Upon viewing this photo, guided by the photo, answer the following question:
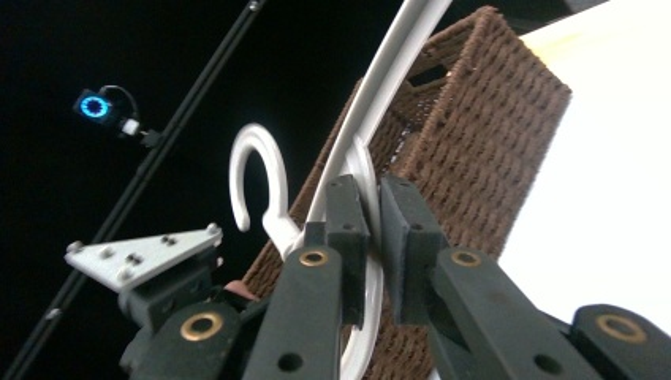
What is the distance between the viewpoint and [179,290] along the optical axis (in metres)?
0.195

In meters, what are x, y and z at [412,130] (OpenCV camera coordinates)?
(0.124, -0.095, 0.543)

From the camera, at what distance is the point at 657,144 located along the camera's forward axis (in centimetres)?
23.9

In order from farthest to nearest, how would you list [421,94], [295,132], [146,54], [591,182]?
[295,132] → [146,54] → [421,94] → [591,182]

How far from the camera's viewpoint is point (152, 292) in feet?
0.616

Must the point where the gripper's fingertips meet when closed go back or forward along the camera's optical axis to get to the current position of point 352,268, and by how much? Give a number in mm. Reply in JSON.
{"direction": "back", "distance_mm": 34}

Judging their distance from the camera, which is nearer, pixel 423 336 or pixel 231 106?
pixel 423 336

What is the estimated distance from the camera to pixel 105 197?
0.958 meters

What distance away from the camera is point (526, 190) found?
0.305m

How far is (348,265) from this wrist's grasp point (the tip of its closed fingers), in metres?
0.036

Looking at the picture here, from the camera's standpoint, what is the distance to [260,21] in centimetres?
103.2

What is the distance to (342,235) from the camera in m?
0.078

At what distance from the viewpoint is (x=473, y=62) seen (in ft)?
0.929

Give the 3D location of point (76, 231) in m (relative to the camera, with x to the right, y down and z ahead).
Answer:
(-0.713, 0.114, 0.944)

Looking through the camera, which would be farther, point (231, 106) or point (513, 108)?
point (231, 106)

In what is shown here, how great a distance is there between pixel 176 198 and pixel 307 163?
42.1 centimetres

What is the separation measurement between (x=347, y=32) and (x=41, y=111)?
90.2 cm

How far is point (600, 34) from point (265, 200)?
36.84 inches

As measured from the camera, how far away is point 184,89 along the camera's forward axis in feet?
3.242

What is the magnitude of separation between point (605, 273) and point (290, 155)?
97.6 centimetres

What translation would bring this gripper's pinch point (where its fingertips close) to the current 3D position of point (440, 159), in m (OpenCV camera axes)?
(0.077, -0.034, 0.164)

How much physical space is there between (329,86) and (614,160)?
3.197ft

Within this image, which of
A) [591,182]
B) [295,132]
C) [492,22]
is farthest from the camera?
[295,132]

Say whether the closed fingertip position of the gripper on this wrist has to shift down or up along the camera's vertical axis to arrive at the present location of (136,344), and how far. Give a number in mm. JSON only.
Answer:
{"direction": "down", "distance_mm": 82}

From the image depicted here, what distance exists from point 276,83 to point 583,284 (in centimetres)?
100.0

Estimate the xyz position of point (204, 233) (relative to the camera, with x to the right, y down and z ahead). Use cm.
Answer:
(-8.0, 2.6, 21.3)
